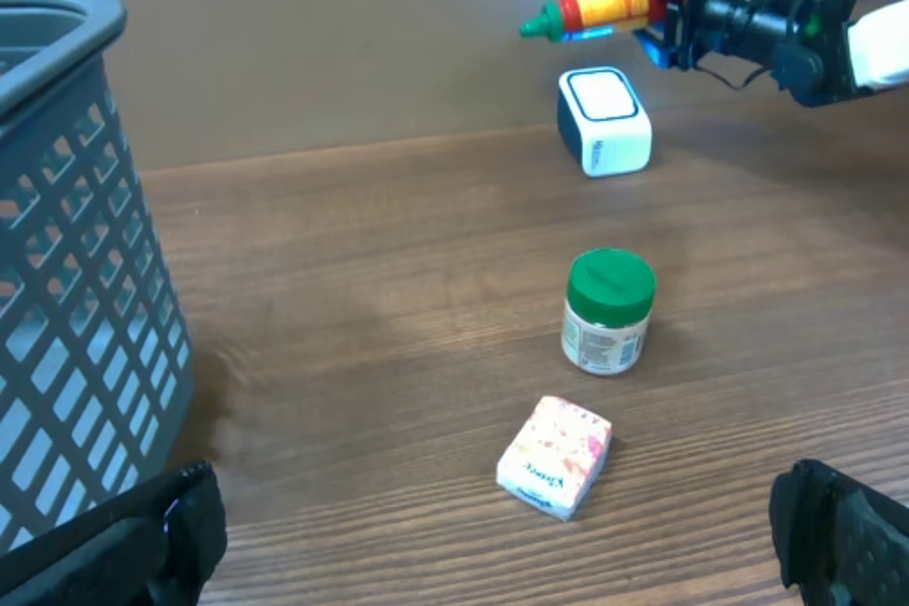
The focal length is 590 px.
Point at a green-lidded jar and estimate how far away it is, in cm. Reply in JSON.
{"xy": [610, 289], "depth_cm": 43.9}
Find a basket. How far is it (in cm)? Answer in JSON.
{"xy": [58, 334], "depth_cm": 27.7}
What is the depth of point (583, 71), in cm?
72.0
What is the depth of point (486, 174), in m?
0.713
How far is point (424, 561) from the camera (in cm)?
37.0
